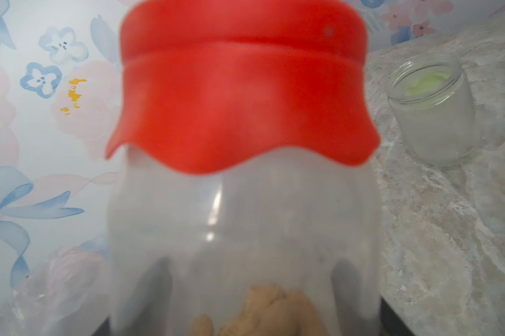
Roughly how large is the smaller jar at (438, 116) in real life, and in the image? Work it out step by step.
True size ≈ 14.7 cm
Edges: (415, 57), (457, 164)
Size in the image = √((457 − 415)² + (164 − 57)²) = 115 px
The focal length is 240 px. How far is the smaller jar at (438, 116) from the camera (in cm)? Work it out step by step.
Distance from the camera = focal length × true size ÷ size in the image = 240 × 14.7 ÷ 115 = 30.7 cm
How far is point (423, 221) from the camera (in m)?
0.30
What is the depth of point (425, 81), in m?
0.29
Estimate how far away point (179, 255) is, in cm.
11.4
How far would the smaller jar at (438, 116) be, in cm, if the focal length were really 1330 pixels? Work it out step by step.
Distance from the camera = focal length × true size ÷ size in the image = 1330 × 14.7 ÷ 115 = 170.0 cm
